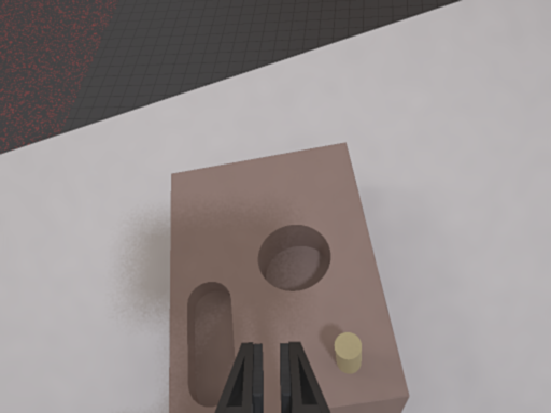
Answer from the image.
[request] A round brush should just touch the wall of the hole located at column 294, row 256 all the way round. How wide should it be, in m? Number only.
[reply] 0.030
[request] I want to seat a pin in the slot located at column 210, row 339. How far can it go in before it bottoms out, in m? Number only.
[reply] 0.010
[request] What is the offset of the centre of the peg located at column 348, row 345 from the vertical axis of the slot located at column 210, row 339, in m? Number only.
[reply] 0.052
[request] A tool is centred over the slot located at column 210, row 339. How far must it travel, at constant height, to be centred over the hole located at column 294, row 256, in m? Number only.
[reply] 0.046
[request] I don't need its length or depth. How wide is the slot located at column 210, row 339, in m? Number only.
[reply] 0.018
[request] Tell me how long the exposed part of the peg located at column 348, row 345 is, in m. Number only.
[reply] 0.020
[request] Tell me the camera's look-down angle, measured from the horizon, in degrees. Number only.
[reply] 57
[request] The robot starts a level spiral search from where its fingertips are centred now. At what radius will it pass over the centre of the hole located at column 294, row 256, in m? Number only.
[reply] 0.055
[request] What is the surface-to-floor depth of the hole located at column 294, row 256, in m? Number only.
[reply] 0.020
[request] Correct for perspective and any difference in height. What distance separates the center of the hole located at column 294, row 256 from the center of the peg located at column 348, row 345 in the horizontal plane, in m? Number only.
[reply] 0.046
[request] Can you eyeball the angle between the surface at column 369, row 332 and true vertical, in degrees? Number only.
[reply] 90
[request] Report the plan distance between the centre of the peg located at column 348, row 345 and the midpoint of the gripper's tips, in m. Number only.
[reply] 0.023
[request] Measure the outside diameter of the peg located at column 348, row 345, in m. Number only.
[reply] 0.009
